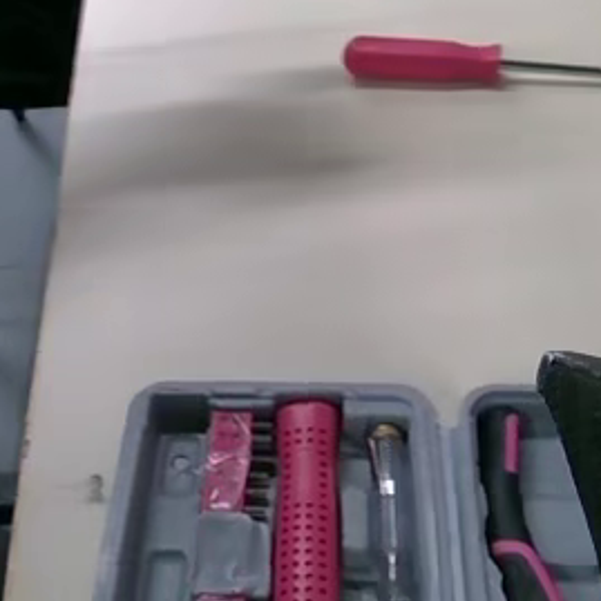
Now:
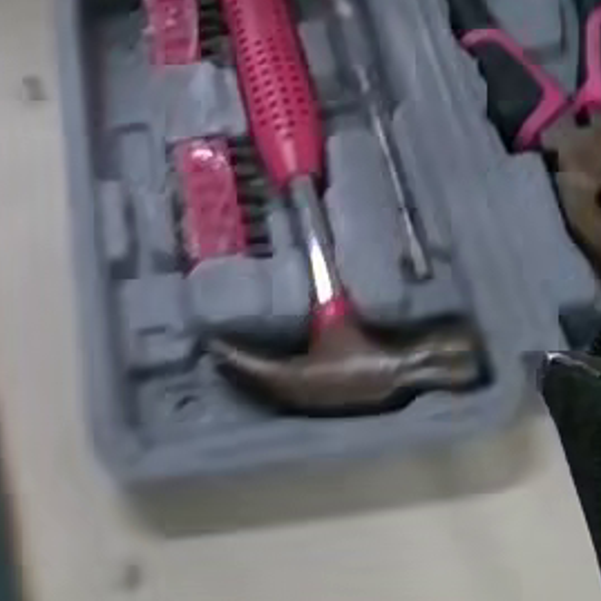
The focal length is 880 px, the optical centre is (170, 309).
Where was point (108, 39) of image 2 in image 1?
[170, 457]
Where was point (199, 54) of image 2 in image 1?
[242, 502]
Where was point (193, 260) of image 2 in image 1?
out of view
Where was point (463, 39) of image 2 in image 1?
[493, 546]
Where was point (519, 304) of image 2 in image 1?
out of view
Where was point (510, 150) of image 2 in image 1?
out of view
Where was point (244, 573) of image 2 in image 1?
out of view
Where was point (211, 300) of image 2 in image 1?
out of view
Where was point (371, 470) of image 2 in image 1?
out of view
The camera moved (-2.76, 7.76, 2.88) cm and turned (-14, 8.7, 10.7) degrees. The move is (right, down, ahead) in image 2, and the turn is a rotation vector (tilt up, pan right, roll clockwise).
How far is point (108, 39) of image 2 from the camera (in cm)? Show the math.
Same point in image 1: (170, 457)
Lens distortion: small
With the camera's turn undone = (170, 457) rotated by (14, -8.7, -10.7) degrees = (44, 252)
Shift in y = 252 - 39 = 213 px
Pixels from centre = 252 - 309 = -57 px
Depth = (focal length × move down - pixels from centre × move ahead) / shift = (880 × 7.76 - (-57) × 2.88) / 213 = (6828.8 - (-164.16)) / 213 = 6992.96 / 213 = 32.8 cm
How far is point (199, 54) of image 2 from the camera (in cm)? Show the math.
Same point in image 1: (242, 502)
Lens distortion: small
With the camera's turn undone = (242, 502) rotated by (14, -8.7, -10.7) degrees = (122, 281)
Shift in y = 281 - 54 = 227 px
Pixels from centre = 281 - 309 = -28 px
Depth = (focal length × move down - pixels from centre × move ahead) / shift = (880 × 7.76 - (-28) × 2.88) / 227 = (6828.8 - (-80.64)) / 227 = 6909.44 / 227 = 30.4 cm
